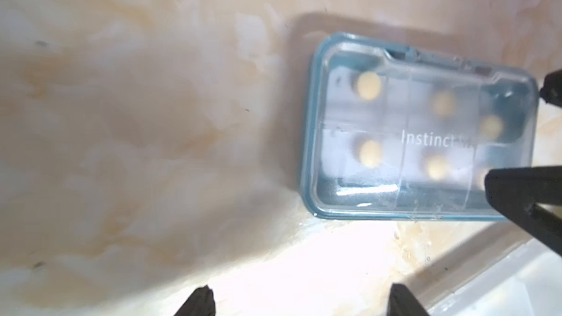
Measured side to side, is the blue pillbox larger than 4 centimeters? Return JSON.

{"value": true}

